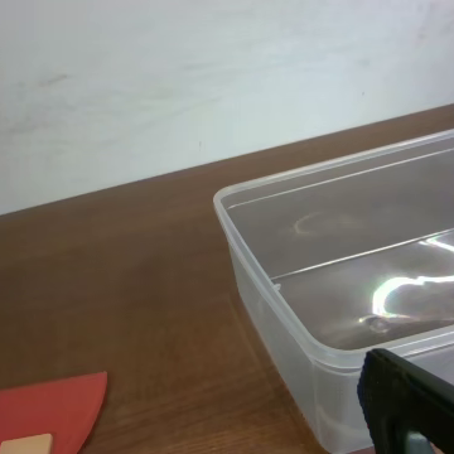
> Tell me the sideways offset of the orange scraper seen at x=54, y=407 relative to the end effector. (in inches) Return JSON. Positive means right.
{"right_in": -3}
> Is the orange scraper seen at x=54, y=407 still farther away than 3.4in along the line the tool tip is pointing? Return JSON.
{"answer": true}
